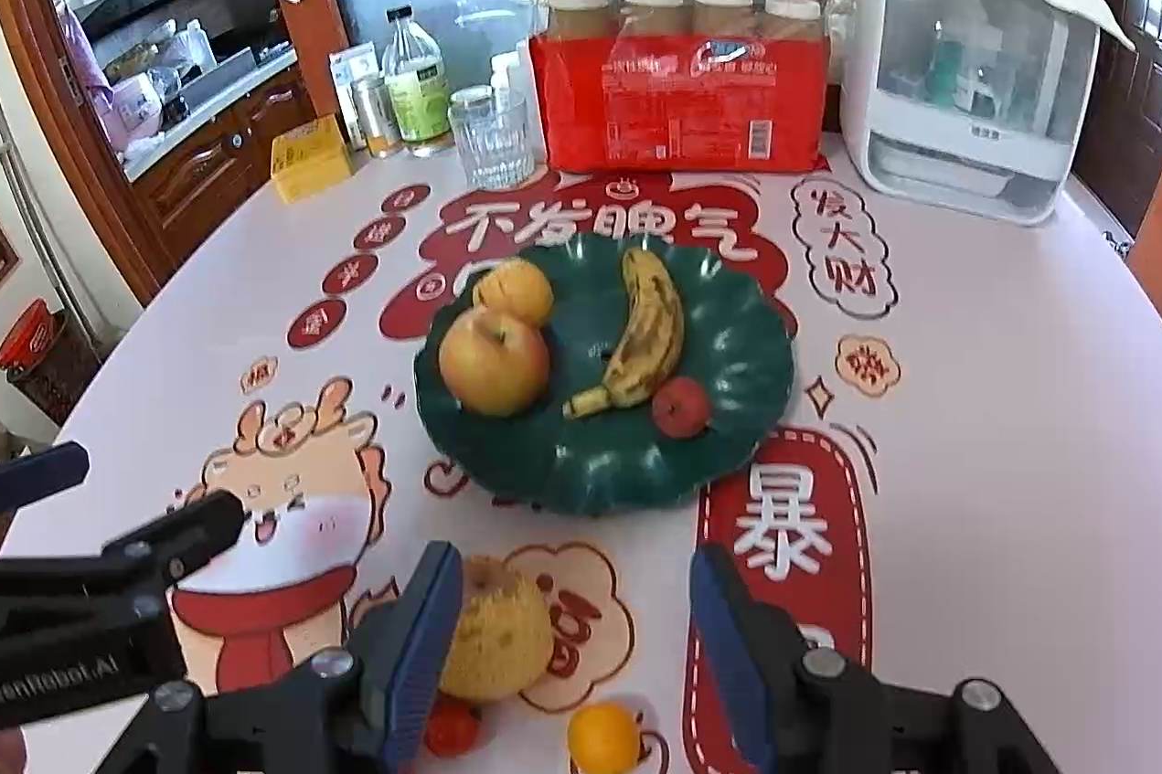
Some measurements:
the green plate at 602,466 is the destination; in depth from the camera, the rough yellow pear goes farther
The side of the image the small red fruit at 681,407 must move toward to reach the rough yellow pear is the left.
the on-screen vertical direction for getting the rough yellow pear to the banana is up
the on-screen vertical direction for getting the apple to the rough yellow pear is down
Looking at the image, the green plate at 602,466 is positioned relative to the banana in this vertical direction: down.
